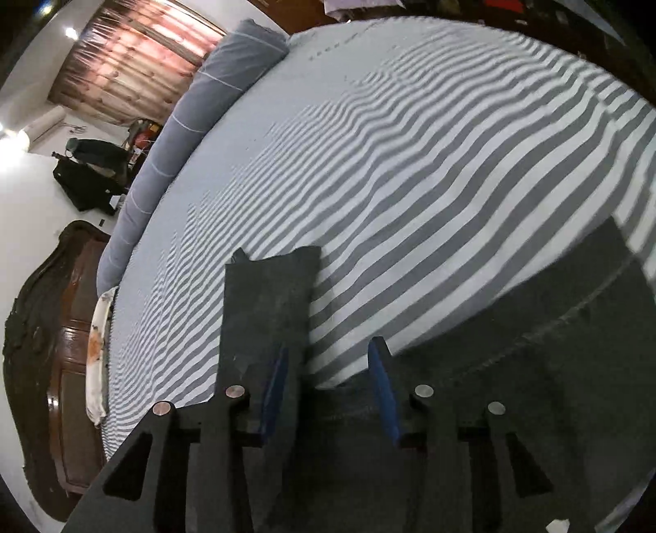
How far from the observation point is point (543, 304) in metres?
0.080

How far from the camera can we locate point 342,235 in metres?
0.173

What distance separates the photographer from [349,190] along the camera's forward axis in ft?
0.604

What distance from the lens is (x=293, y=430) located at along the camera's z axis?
13.5 cm

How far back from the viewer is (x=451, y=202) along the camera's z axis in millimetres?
132

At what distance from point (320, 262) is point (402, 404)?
121mm

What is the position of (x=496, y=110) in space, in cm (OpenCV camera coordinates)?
(12.7, -12.7, 12.6)

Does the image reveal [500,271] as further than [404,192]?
No

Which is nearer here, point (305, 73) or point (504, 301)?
point (504, 301)

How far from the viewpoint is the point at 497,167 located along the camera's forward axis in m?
0.118

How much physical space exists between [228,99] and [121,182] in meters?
1.842

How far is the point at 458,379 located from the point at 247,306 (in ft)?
0.552

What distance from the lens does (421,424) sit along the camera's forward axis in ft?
0.204

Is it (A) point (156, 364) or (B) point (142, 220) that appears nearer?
(A) point (156, 364)

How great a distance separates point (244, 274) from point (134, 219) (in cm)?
91.9

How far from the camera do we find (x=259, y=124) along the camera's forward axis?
373 millimetres

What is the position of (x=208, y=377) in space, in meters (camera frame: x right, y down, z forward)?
(-0.118, 0.098, 0.217)
